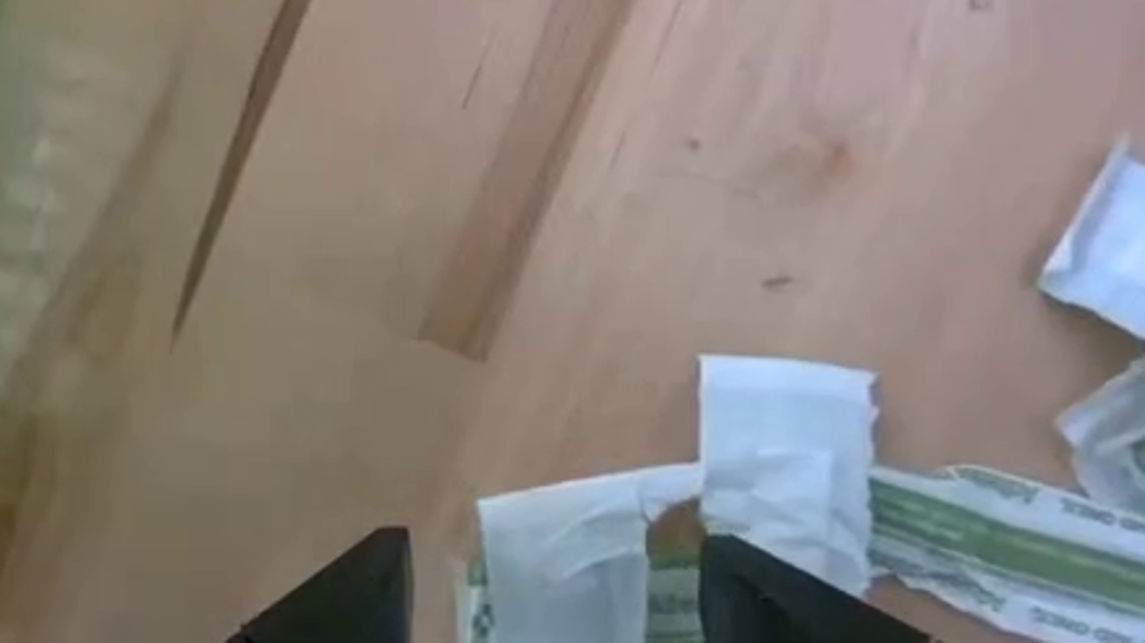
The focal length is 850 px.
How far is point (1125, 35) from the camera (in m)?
0.117
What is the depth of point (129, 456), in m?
0.125
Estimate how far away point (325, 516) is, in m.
0.125
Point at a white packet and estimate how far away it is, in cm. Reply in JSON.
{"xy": [788, 411], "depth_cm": 11.9}
